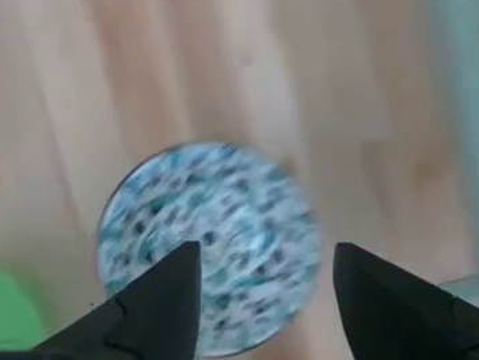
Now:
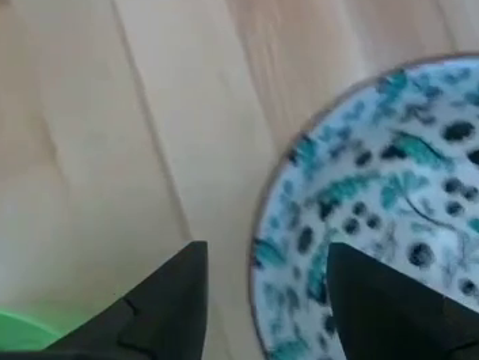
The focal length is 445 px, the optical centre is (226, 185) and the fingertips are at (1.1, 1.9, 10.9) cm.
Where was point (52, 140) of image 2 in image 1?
out of view
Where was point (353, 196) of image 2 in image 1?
[170, 203]
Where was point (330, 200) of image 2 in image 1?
[157, 205]
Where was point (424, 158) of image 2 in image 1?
[210, 184]
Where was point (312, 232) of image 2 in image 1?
[144, 224]
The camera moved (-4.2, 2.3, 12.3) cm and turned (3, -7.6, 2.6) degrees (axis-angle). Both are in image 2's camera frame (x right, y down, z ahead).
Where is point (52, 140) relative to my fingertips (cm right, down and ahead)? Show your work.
In image 1: out of view, so can't triangulate
Depth by eye ≈ 18.8 cm
Right of the camera = (x − centre x) × depth ÷ focal length = (52 − 226) × 18.8 ÷ 445 = -7.4 cm
Down from the camera = (y − centre y) × depth ÷ focal length = (140 − 185) × 18.8 ÷ 445 = -1.9 cm
Offset = (right, down, depth) − fingertips = (-7.4, -1.9, 18.8) − (1.1, 1.9, 10.9) = (-8.5, -3.8, 7.9) cm
Between the fingers? no
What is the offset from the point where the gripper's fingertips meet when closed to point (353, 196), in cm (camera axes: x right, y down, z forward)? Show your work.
In image 1: (170, 203)
Lens distortion: small
With the camera's turn undone = (170, 203) rotated by (-3, 7.6, -2.6) degrees = (231, 227)
Parallax in x = 231 − 353 = -122 px
Pixels from centre = 231 − 226 = 5 px
Depth = (focal length × move right − pixels from centre × move ahead) ÷ parallax = (445 × (-4.2) − 5 × 12.3) ÷ (-122) = (-1869 − 61.5) ÷ (-122) = -1930.5 ÷ (-122) = 15.8 cm
Right of the camera = (x − centre x) × depth ÷ focal length = (353 − 226) × 15.8 ÷ 445 = 4.5 cm
Down from the camera = (y − centre y) × depth ÷ focal length = (196 − 185) × 15.8 ÷ 445 = 0.4 cm
Offset = (right, down, depth) − fingertips = (4.5, 0.4, 15.8) − (1.1, 1.9, 10.9) = (3.4, -1.5, 4.9) cm
Between the fingers? no
